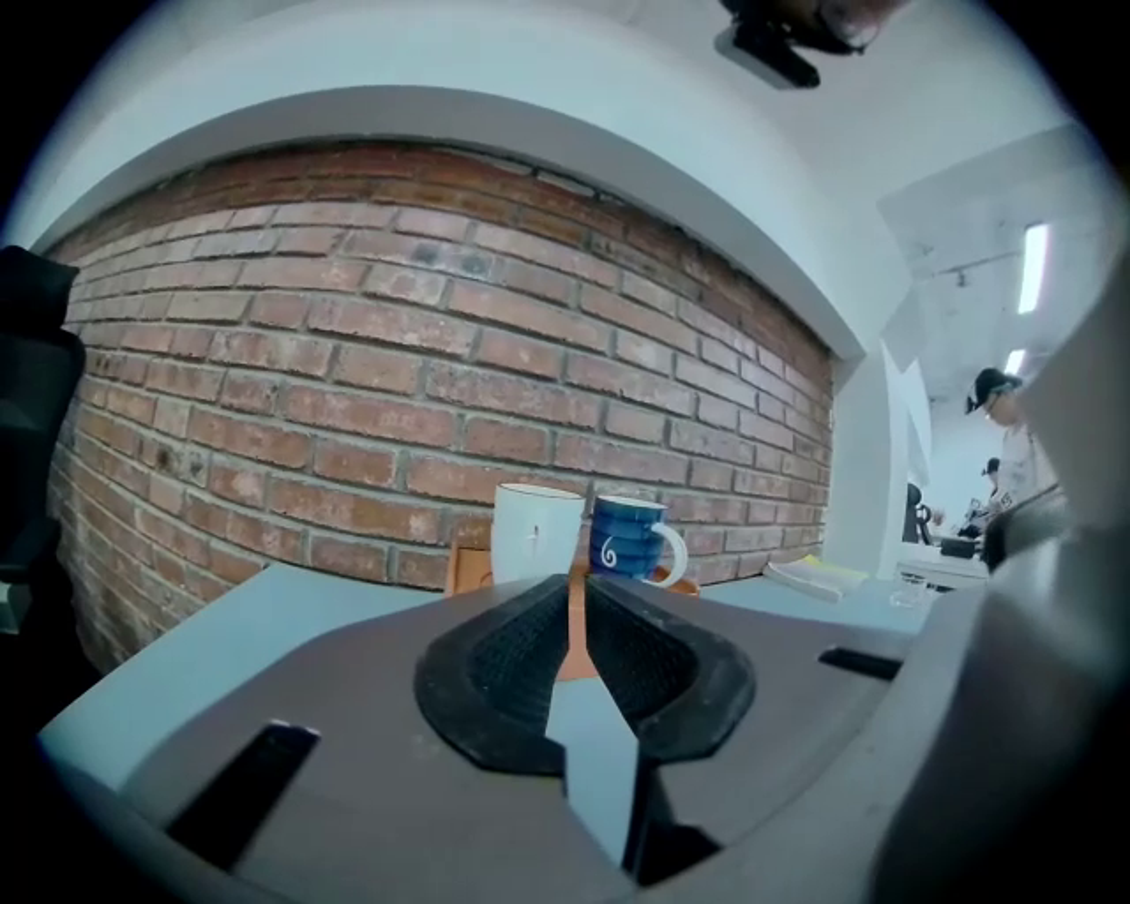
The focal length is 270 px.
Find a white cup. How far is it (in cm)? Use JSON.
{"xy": [535, 532], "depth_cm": 18.3}
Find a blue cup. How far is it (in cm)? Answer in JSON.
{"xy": [629, 532], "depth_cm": 22.4}
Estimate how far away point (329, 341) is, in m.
0.253
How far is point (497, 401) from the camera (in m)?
0.324
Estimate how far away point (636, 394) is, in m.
0.391
